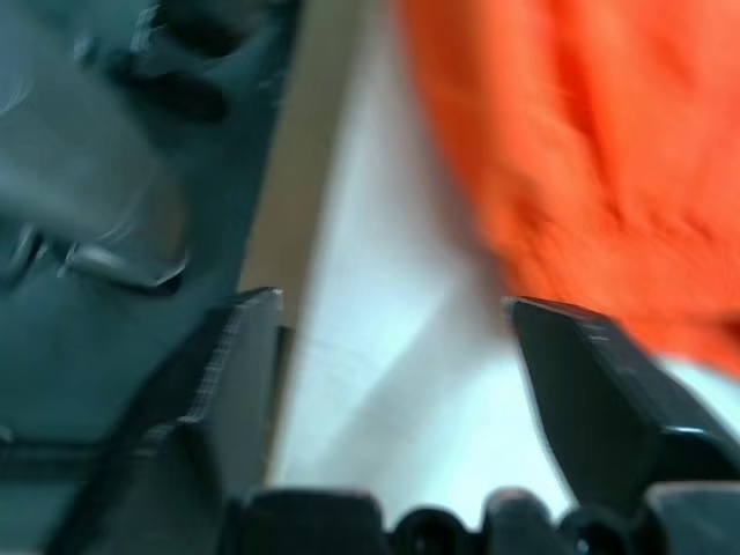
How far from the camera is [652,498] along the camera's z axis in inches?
2.13

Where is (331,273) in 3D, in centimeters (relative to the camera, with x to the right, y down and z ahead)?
(-1.1, -0.1, 15.2)

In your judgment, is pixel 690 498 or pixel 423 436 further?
pixel 423 436

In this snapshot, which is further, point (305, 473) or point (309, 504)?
point (305, 473)

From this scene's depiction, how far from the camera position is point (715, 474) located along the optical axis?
6.0 centimetres

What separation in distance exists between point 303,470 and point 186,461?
88 mm

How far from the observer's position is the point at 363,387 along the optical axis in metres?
0.15

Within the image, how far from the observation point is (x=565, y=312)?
0.08 metres

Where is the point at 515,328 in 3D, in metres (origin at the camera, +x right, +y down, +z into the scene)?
(0.035, 0.012, 0.105)

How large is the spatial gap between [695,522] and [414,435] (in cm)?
11.4

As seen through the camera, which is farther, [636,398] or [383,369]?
[383,369]

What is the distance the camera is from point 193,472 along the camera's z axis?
0.220 ft

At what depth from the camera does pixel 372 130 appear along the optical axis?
0.16 meters

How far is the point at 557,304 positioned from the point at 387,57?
0.389 ft

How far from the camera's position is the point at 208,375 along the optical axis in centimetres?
6.6

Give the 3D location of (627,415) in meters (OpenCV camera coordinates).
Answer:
(0.038, 0.020, 0.065)

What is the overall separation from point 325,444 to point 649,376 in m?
0.11

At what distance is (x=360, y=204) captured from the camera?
159mm

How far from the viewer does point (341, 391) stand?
0.15 m
